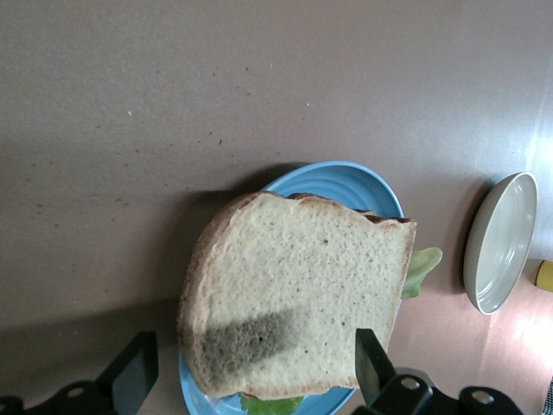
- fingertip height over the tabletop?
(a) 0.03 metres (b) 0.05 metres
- (b)
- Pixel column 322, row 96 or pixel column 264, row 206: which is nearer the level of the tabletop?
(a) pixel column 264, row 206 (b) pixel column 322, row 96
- (b)
